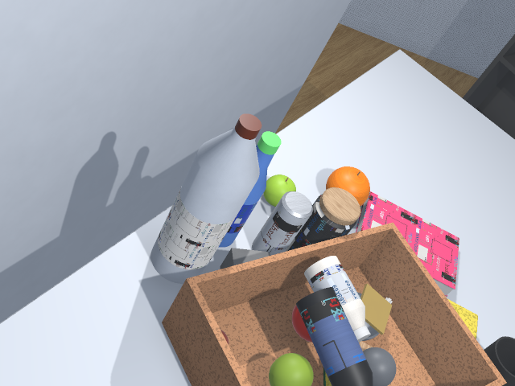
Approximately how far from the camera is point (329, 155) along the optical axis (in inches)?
52.83

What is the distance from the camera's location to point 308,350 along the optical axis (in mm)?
1014

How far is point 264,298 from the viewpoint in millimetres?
1045

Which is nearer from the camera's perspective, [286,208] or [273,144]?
[273,144]

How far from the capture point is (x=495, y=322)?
1217 millimetres

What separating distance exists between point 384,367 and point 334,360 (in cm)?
8.0

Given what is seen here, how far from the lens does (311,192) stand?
4.103 feet

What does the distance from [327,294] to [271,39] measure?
772mm

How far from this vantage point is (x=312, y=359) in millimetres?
1007

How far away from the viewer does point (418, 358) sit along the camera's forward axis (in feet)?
3.57

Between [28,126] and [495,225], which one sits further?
[495,225]

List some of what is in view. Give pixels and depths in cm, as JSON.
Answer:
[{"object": "jar", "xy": [328, 218], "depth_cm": 102.6}]

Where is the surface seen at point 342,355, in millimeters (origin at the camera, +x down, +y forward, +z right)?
(213, 866, 112)

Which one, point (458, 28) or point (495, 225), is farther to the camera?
point (458, 28)

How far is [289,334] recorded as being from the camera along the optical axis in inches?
40.11

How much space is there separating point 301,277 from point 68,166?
1.459ft

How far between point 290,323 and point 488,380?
308 millimetres

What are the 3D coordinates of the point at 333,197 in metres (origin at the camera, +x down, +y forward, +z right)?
(0.007, 1.042, 0.121)
